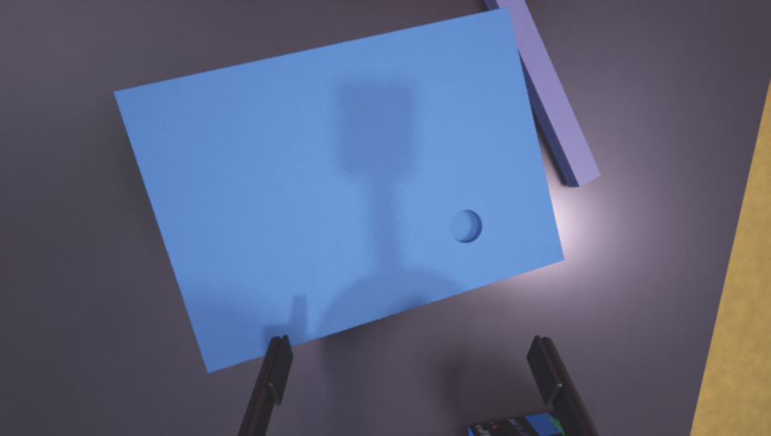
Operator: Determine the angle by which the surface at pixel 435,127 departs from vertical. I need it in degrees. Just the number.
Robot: 90
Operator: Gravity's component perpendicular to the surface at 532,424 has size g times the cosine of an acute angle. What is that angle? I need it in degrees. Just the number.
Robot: 90
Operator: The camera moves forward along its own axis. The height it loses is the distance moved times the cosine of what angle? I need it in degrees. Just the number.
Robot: 8
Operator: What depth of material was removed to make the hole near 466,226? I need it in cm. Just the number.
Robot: 0.6
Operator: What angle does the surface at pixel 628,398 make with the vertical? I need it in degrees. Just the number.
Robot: 90
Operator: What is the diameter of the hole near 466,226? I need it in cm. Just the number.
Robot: 1.8
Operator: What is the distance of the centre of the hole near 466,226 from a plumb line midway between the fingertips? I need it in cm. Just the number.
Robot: 5.8
